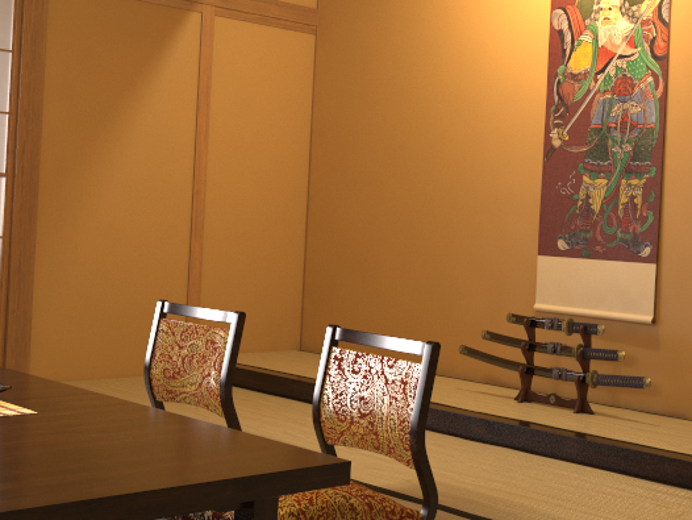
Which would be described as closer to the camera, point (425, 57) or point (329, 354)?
point (329, 354)

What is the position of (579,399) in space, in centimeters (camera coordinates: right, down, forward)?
(100, 59, 505)

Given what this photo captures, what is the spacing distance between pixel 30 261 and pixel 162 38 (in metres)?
1.36

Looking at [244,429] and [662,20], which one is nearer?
[244,429]

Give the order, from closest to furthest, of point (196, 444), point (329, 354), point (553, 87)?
point (196, 444) → point (329, 354) → point (553, 87)

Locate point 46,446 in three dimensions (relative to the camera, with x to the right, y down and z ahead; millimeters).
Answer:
(-640, 399, 2500)

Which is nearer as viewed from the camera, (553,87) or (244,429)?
(244,429)

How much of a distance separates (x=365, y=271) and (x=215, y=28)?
1564 millimetres

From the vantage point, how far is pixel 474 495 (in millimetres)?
3827

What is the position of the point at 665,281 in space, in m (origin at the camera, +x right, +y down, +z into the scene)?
(1.39, 0.09, 5.13)

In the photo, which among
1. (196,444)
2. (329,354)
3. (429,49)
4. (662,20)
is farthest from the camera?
(429,49)

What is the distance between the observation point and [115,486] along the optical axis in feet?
7.17

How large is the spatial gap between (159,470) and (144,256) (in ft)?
12.5

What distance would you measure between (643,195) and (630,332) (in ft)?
2.01

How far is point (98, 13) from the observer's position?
5757 millimetres

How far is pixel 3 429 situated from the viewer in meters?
2.66

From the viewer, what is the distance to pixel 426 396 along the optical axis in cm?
325

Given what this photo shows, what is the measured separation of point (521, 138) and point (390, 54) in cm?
104

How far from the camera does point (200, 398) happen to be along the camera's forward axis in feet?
13.3

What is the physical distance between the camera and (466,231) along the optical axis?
5.94 m

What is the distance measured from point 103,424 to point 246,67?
12.9 ft

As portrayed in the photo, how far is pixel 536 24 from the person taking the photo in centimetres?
563

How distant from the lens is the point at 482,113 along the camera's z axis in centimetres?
587
